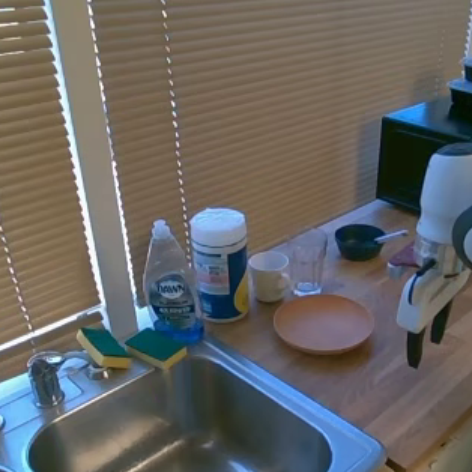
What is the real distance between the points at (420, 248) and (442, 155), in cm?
14.1
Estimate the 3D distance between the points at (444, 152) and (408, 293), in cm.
20.1
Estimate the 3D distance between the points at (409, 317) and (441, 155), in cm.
23.2
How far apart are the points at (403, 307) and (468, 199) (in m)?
0.176
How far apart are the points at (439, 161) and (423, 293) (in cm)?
18.4
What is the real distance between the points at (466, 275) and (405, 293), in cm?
18.0
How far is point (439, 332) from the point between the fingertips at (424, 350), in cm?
4.4
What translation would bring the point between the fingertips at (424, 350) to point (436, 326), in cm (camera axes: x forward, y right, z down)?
1.4, 2.4, -3.9
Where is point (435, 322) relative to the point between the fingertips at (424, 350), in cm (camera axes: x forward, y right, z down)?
1.3, 2.1, -4.7
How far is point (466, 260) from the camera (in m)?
0.764
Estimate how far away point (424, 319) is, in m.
0.889
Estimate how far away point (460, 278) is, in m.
0.970
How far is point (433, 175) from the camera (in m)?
0.831
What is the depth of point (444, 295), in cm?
92.8
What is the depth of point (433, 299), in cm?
89.4
